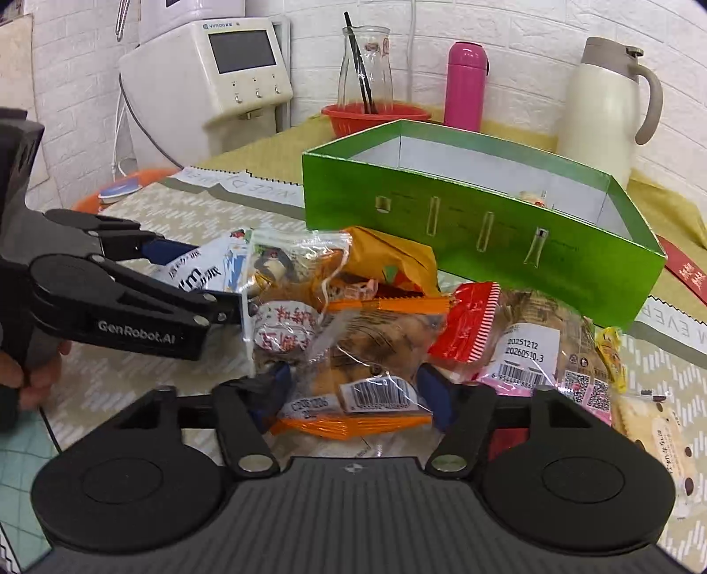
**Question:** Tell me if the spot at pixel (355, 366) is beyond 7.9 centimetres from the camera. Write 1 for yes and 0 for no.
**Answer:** 1

